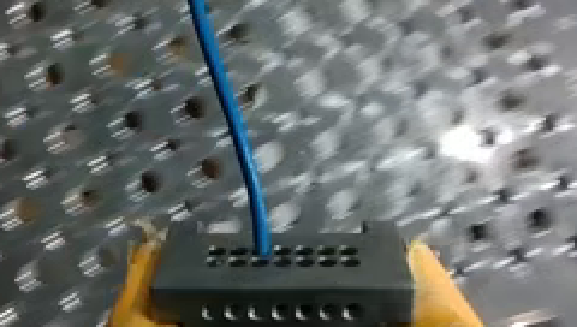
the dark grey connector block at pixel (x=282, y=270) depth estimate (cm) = 11.4
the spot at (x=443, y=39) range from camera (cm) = 23.1
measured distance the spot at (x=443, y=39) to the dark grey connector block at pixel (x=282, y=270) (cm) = 13.9
